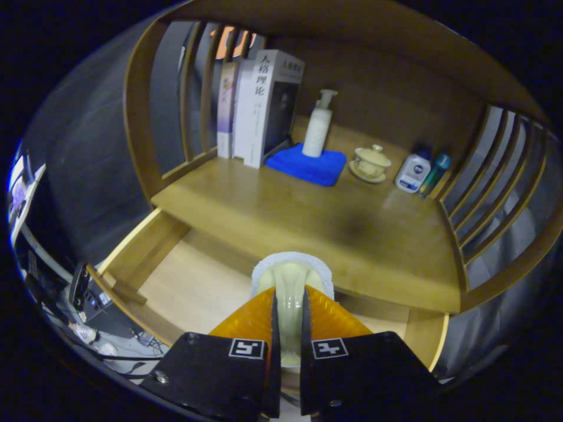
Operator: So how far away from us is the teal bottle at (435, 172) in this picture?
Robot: Approximately 0.322m.
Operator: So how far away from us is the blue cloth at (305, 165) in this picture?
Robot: Approximately 0.352m.
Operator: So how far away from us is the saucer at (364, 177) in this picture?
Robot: Approximately 0.365m.
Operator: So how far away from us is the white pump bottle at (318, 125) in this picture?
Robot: Approximately 0.361m.
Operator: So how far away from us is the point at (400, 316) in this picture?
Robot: Approximately 0.250m.
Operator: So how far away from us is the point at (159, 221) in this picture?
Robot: Approximately 0.265m.
